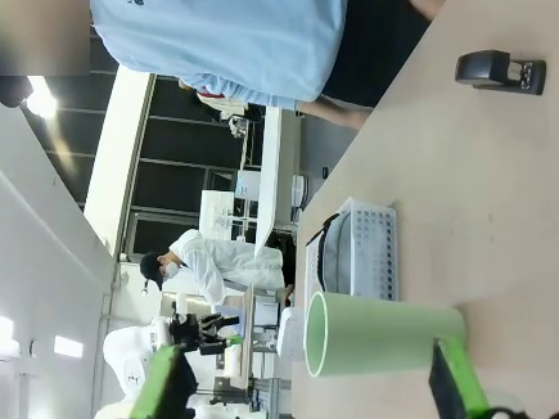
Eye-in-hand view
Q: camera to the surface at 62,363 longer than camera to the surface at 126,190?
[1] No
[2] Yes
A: 1
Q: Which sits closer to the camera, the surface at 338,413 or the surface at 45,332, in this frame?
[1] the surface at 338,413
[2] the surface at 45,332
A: 1
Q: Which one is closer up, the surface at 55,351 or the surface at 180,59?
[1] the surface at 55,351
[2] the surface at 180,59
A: 2
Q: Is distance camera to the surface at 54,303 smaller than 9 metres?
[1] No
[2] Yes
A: 2
